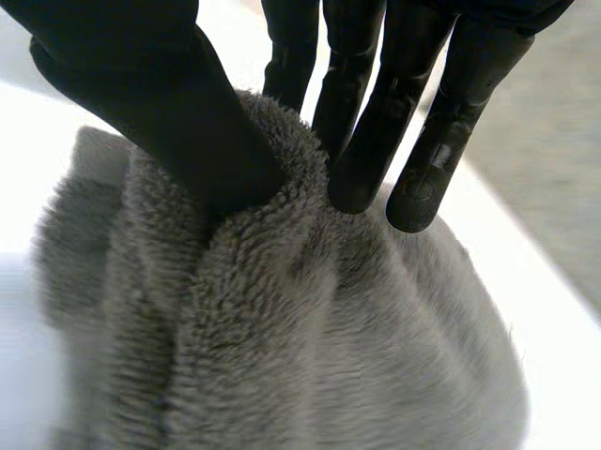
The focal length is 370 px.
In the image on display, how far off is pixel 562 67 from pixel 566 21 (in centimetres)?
9.3

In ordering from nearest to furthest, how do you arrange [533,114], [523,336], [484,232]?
[523,336], [484,232], [533,114]

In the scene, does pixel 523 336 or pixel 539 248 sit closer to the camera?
pixel 523 336

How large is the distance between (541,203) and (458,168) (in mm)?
158

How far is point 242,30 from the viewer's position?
50.9 centimetres

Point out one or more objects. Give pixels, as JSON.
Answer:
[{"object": "towel", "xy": [282, 356]}]

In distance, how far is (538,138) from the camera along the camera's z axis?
27.47 inches

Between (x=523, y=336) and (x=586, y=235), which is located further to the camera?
(x=586, y=235)

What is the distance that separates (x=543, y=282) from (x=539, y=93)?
1.285ft

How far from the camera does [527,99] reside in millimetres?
725

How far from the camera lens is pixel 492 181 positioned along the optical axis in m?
0.75

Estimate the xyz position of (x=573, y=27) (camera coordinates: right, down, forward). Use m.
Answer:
(0.513, -0.361, 0.681)

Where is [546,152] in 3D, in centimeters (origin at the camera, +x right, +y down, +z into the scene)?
(46.4, -13.0, 68.3)

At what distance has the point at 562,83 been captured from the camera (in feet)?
2.23

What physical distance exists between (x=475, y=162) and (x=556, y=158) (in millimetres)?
153

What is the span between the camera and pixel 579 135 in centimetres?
64.5

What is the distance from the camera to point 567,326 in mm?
481

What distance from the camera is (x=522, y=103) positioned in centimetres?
73.2
